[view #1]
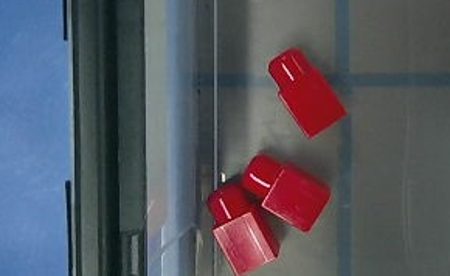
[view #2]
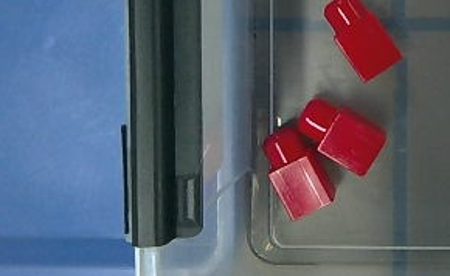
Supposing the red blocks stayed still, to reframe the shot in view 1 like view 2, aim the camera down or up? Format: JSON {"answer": "down"}
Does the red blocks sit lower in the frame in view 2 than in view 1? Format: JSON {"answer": "no"}
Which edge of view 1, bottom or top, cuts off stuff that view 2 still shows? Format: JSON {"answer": "bottom"}
